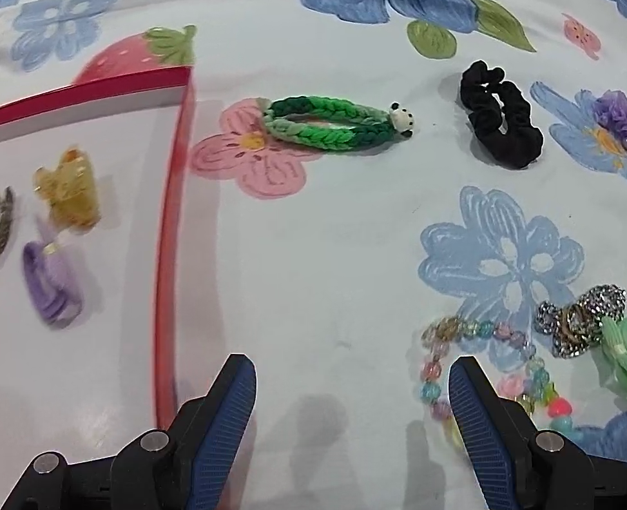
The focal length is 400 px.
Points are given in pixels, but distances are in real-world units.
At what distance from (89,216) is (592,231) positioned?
11.92 inches

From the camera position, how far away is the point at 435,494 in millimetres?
131

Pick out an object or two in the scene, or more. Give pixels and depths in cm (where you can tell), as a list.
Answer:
- bead bracelet [487,354]
- red-rimmed white tray [177,198]
- silver chain [579,318]
- purple flower clip [624,122]: 27.8 cm
- green braided bracelet [331,124]
- yellow clip [67,186]: 17.4 cm

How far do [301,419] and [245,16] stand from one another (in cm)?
29.6

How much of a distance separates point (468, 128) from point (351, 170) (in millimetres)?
95

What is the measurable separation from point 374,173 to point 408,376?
11.4 cm

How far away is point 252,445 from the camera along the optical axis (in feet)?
0.46

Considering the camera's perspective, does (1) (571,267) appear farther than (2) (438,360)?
Yes

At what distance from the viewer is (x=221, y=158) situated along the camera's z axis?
0.22 meters

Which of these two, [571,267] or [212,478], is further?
[571,267]

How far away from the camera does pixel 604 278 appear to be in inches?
7.83

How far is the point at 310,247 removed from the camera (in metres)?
0.19

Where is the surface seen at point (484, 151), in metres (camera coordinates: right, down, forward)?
(0.110, -0.068, 0.237)

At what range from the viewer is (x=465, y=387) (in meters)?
0.10

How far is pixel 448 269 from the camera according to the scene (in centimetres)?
19.1

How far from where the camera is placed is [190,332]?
16.4 centimetres

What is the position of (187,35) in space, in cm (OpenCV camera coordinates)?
(-10.1, -16.8, 26.4)

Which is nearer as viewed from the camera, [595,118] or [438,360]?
[438,360]
